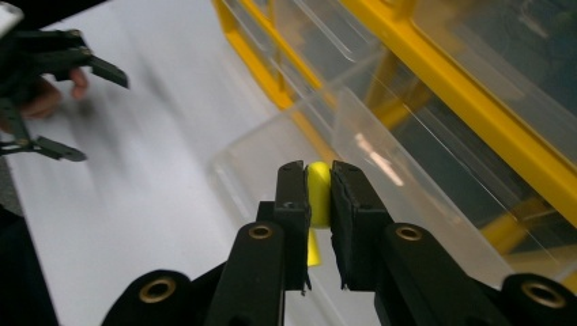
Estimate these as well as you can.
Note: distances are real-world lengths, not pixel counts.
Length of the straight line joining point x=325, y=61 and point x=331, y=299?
8.5 inches
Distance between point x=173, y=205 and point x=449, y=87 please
11.7 inches
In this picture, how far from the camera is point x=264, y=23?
10.5 inches
